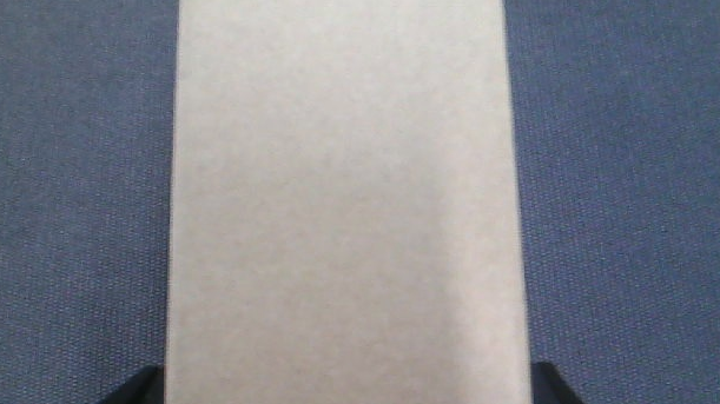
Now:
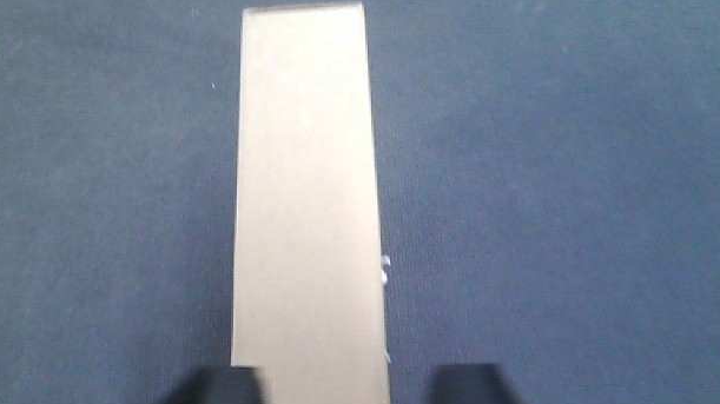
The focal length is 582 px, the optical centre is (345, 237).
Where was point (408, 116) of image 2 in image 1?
out of view
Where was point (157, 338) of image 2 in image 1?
[103, 300]
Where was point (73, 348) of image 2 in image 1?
out of view
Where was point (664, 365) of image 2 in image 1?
out of view
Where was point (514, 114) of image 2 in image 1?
out of view
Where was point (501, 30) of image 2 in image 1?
out of view
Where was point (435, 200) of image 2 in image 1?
hidden
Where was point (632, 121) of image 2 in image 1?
out of view
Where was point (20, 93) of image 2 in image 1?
out of view
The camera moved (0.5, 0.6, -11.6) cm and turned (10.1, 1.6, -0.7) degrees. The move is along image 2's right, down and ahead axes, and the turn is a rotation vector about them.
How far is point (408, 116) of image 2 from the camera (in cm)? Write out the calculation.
In image 1: out of view, so can't triangulate
Estimated depth ≈ 40.7 cm
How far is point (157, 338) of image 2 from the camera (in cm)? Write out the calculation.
In image 1: (103, 300)
Lens distortion: small
Corrected for the turn = (103, 300) rotated by (-10.1, -1.6, 0.7) degrees = (73, 405)
Disparity in x = 73 - 157 = -84 px
Pixels from centre = 73 - 345 = -272 px
Depth = (focal length × move right - pixels from centre × move ahead) / disparity = (582 × 0.5 - (-272) × (-11.6)) / (-84) = (291 - 3155.2) / (-84) = -2864.2 / (-84) = 34.1 cm
